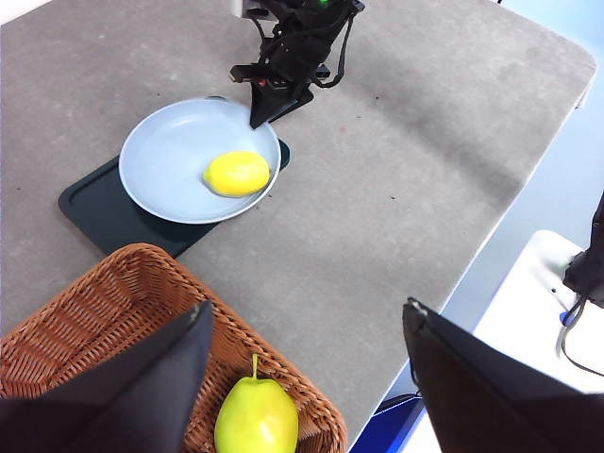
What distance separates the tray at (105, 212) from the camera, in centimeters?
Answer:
~53.5 centimeters
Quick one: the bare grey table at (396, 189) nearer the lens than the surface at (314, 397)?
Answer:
nope
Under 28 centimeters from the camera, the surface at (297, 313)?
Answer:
nope
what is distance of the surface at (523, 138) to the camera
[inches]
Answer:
~26.1 inches
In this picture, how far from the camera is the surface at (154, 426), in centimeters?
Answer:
~9.2 centimeters
